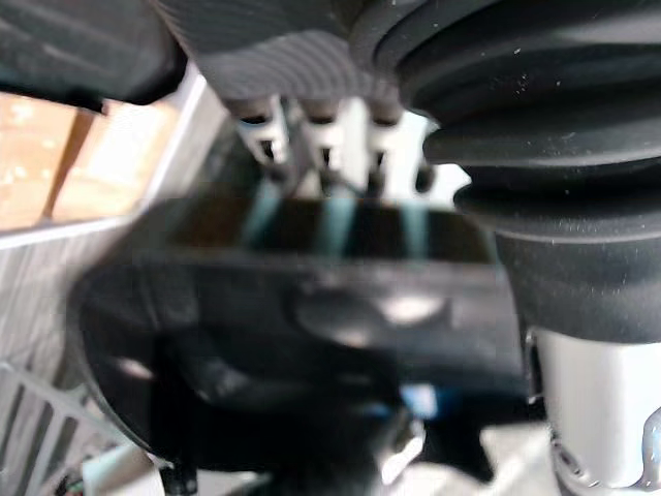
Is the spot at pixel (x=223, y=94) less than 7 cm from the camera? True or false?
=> False.
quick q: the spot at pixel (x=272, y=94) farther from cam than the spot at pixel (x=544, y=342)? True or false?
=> True.
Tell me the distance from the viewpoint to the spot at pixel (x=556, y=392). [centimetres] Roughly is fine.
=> Around 8 cm.
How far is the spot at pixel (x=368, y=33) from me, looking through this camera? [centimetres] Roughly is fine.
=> 6 cm from the camera.
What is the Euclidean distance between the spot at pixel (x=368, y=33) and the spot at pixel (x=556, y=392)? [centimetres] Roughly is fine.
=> My estimate is 10 cm.
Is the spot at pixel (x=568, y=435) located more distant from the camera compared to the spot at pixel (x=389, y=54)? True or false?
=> True.
